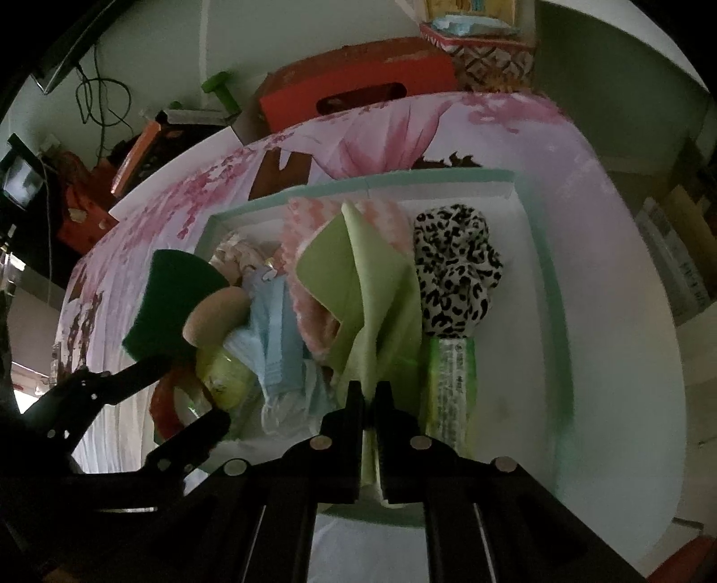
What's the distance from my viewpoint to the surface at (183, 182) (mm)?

roughly 368 mm

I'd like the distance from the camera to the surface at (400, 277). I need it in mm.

roughly 115 mm

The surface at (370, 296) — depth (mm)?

roughly 105 mm

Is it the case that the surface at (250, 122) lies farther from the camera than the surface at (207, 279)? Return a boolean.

true

